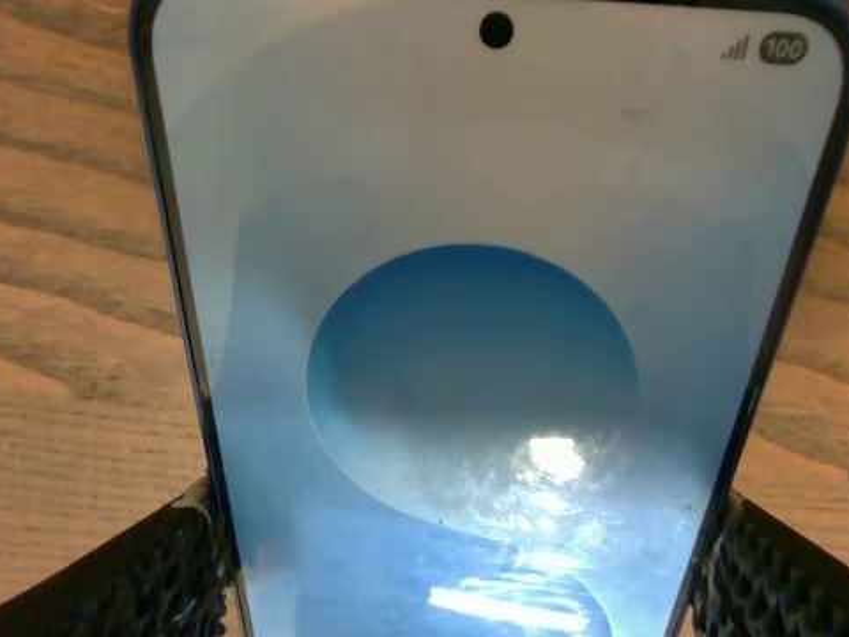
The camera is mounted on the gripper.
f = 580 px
[request] In gripper coordinates, how is the phone seen at 494,188 offset from the fingertips (inches)? Answer in JSON. Positive means left and up and forward.
[reply] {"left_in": 0, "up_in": 2, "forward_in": 0}
